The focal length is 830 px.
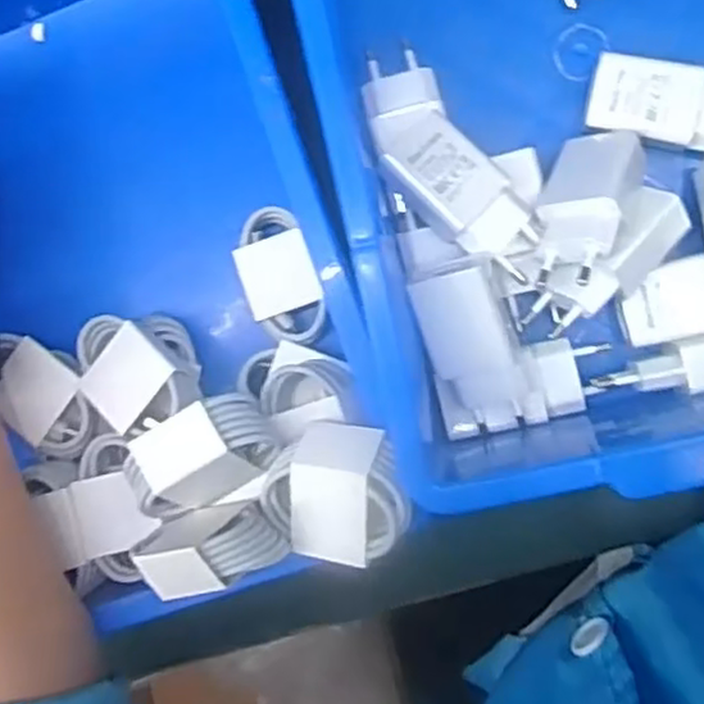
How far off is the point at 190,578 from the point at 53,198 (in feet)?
0.668

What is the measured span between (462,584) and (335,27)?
28.3cm

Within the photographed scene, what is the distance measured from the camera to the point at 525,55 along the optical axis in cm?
39.5

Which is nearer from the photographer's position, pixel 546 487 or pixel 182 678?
pixel 546 487

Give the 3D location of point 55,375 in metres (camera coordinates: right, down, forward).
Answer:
(-0.135, 0.010, 0.380)

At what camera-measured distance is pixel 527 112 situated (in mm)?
390

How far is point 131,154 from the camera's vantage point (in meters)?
0.419

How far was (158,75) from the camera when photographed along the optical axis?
41.4 cm

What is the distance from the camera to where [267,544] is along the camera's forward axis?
345mm

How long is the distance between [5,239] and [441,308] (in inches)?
8.94

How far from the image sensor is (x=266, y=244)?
0.386 m

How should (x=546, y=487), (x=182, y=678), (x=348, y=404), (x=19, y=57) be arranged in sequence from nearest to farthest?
(x=546, y=487), (x=348, y=404), (x=19, y=57), (x=182, y=678)

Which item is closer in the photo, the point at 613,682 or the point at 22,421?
the point at 613,682

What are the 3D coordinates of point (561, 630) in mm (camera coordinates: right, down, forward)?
(95, 126, 389)

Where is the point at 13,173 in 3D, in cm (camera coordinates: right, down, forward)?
(-17.3, -9.1, 41.7)

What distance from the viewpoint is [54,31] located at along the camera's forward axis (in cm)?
41.4

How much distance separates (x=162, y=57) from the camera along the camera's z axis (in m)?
0.413

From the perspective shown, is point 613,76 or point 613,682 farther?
point 613,76

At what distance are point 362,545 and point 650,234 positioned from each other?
182mm

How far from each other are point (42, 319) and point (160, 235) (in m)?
0.072

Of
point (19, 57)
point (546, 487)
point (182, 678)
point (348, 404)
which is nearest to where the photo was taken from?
point (546, 487)

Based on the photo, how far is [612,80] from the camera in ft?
1.210

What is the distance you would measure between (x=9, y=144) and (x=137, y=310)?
10.8 cm
